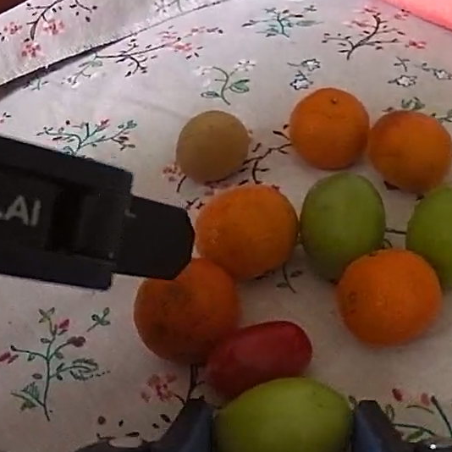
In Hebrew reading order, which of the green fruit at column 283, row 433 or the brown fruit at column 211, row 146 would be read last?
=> the brown fruit
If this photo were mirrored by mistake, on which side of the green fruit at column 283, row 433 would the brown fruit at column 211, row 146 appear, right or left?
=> right
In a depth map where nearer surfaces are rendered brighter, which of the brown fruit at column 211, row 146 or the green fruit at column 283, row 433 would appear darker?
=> the brown fruit
